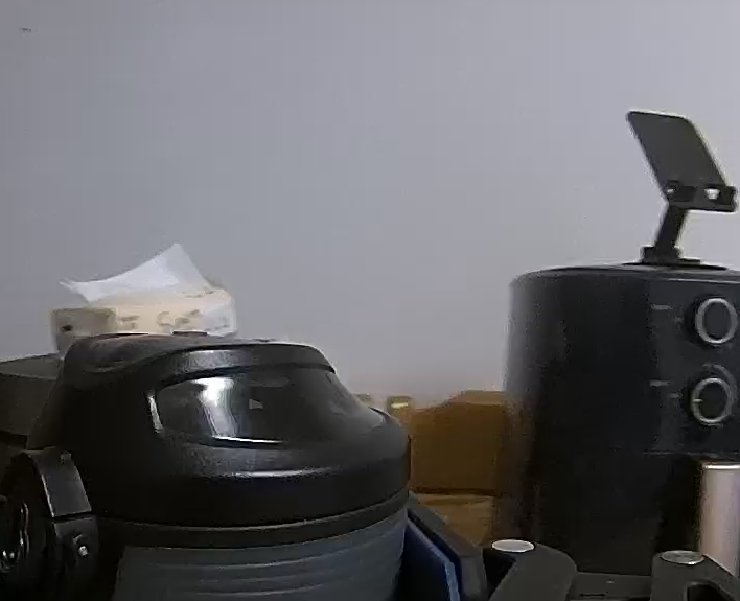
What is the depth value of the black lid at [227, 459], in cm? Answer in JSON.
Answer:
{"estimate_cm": 9.9}
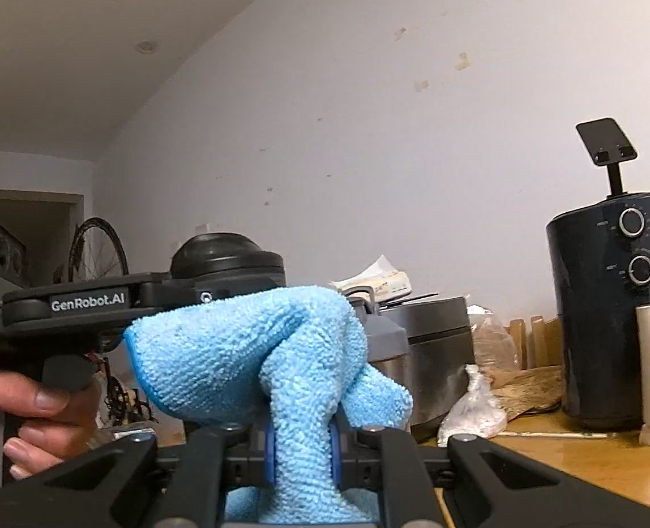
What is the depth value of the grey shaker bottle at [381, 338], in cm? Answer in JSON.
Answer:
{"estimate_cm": 33.9}
